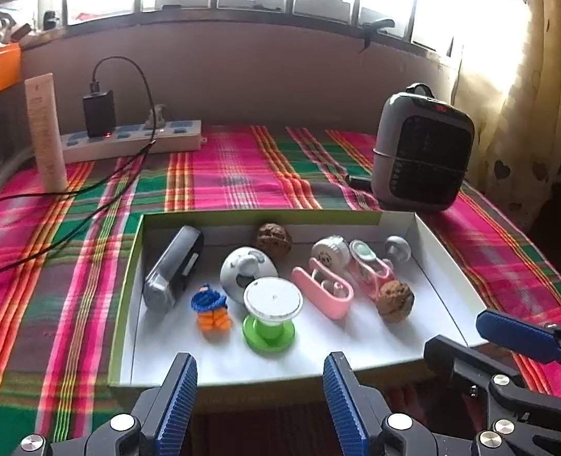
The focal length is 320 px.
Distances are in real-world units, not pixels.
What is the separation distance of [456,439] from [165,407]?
0.276 ft

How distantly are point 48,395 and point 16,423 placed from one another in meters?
0.030

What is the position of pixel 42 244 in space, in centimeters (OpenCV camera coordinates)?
(-22.0, 0.7, 23.7)

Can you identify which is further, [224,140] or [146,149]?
[224,140]

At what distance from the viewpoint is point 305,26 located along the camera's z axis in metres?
0.528

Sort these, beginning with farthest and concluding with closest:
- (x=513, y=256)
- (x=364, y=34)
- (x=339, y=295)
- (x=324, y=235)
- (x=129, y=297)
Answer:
1. (x=364, y=34)
2. (x=513, y=256)
3. (x=324, y=235)
4. (x=339, y=295)
5. (x=129, y=297)

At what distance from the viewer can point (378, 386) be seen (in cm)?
15.8

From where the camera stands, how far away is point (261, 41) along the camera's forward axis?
522 mm

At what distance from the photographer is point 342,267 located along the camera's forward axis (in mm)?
240

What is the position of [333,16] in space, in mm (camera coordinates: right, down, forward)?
(112, -435, 541)

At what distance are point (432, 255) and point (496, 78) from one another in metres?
0.648

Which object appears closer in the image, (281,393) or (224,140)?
(281,393)

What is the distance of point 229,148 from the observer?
45.0 centimetres

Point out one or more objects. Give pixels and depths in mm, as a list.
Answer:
- tray (441,259): 243 mm

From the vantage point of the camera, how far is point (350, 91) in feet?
2.009

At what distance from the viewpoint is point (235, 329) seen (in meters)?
0.193

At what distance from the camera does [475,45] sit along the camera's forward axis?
1.802 feet

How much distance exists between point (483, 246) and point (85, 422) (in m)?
0.416
